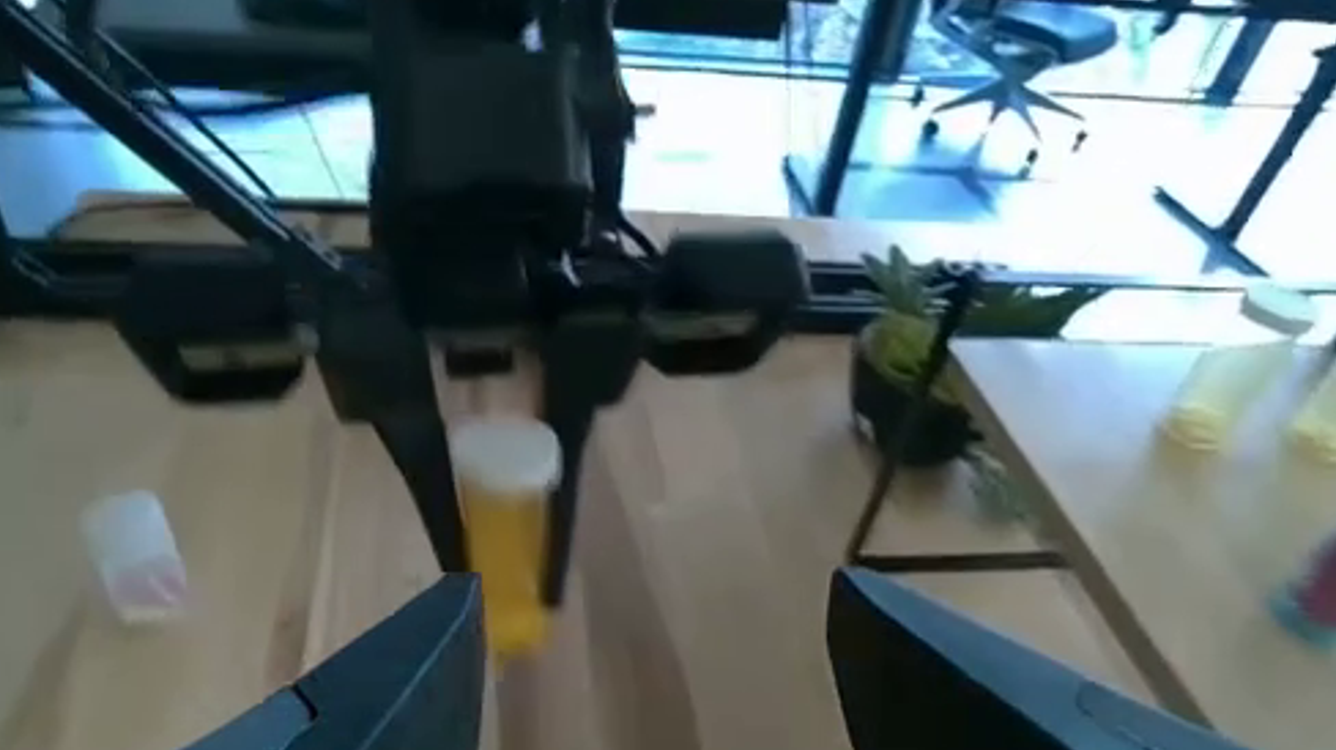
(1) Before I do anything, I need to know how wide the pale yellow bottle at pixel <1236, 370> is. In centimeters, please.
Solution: 2.4
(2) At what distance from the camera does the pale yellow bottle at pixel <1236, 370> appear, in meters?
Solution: 0.326
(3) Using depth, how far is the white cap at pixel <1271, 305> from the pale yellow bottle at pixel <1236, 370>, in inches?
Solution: 1.1
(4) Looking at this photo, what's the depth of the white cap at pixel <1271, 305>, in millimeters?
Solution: 310
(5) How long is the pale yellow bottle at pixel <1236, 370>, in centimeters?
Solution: 6.5
